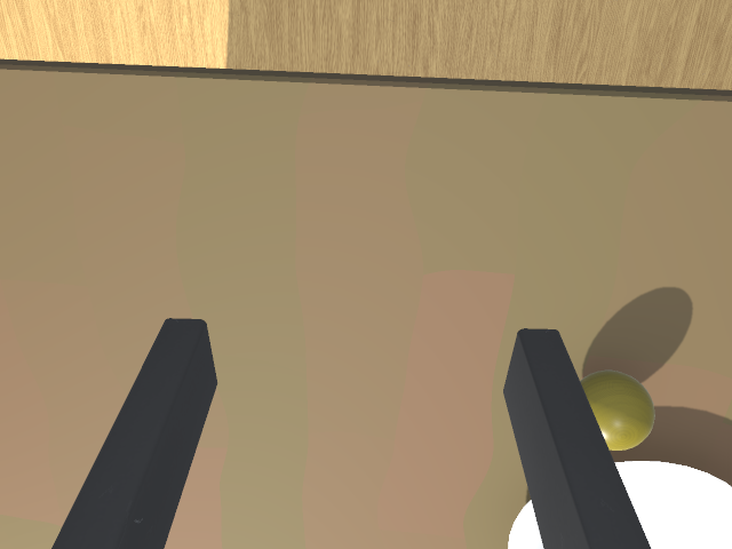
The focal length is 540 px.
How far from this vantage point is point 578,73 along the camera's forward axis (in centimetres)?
103.7

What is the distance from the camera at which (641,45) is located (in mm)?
1004

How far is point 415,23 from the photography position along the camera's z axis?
1033 mm

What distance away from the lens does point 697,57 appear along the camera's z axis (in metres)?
1.002

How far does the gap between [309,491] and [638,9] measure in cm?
103.2

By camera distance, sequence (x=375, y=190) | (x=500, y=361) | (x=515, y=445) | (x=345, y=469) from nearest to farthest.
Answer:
(x=375, y=190) < (x=500, y=361) < (x=515, y=445) < (x=345, y=469)

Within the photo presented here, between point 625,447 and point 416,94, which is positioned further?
point 625,447

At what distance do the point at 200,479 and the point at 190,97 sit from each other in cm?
24.8

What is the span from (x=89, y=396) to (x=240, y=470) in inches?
4.20

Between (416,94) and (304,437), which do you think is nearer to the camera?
(416,94)

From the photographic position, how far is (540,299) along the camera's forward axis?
0.276 metres

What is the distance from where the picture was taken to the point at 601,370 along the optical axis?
29.0cm

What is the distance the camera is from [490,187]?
0.254m

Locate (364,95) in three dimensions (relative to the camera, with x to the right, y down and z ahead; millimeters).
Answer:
(-1, -81, 243)

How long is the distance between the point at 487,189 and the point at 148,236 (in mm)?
178

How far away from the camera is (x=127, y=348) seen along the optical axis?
321 millimetres

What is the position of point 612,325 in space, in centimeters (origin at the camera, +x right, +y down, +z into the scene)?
(12.7, 2.6, 27.8)
